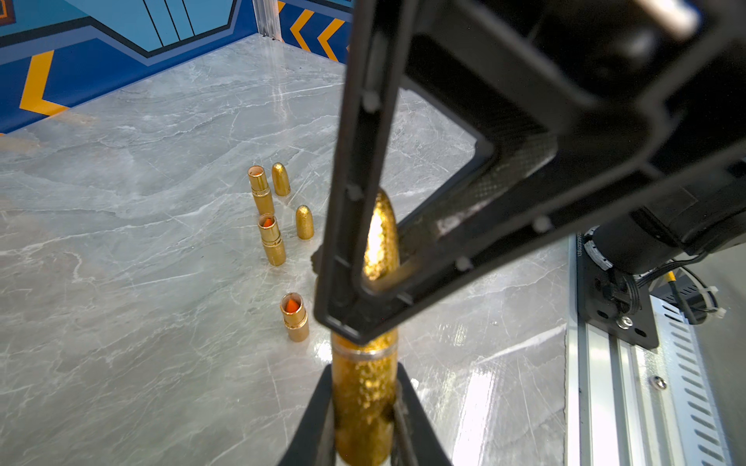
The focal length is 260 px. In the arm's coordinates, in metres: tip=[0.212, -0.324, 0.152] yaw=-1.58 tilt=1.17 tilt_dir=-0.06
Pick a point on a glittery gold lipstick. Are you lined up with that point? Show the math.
Glittery gold lipstick: pixel (363, 399)
Going straight down, the gripper lands at: (365, 375)
Gap right in the image ≈ -0.003 m
Gap up in the image ≈ -0.011 m
Image right, in the arm's axes = (cos(yaw), sin(yaw)) = (cos(-1.58), sin(-1.58)) = (-0.009, -1.000)
Image up, in the arm's axes = (-sin(yaw), cos(yaw)) = (1.000, -0.009)
Move = gap right × image right + gap up × image up = -0.003 × (-0.009, -1.000) + (-0.011) × (1.000, -0.009) = (-0.011, 0.003) m
New position = tip + move = (0.212, -0.324) + (-0.011, 0.003) = (0.201, -0.321) m
Distance to move = √((-0.011)² + 0.003²) = 0.011 m
Lined up (within 0.02 m)? 0.011 < 0.02, so yes
